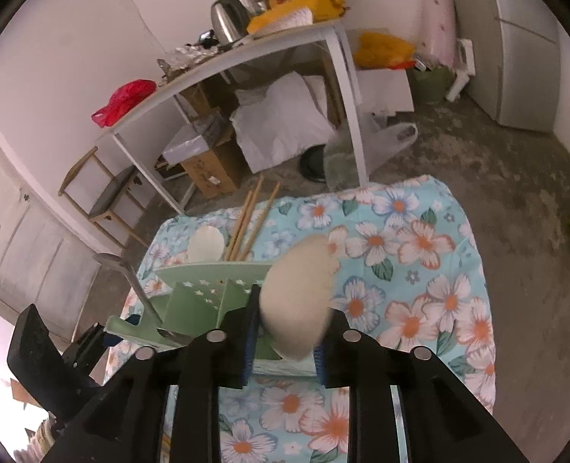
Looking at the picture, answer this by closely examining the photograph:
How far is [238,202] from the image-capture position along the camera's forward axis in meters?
1.21

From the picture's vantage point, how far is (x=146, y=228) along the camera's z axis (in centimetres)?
142.2

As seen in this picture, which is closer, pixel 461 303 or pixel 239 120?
pixel 461 303

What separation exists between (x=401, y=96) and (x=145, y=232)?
1.86m

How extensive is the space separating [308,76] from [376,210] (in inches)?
42.26

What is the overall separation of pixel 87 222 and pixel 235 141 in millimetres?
1133

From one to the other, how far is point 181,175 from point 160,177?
20.1 centimetres

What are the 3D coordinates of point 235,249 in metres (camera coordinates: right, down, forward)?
(-0.073, 0.027, 0.336)

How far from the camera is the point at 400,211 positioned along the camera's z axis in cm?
27.8

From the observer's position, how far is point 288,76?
1.02 meters

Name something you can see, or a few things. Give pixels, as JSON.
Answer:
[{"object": "blurred cream spoon", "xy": [298, 301]}]

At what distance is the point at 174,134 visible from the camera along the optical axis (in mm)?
1800

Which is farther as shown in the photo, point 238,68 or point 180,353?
point 238,68

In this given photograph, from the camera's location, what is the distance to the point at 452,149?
36.53 inches

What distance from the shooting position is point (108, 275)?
51.21 inches

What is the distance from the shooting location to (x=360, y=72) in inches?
42.87

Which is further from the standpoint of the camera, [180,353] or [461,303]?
[461,303]

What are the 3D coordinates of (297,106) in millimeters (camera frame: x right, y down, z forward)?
(68, -663, 1102)
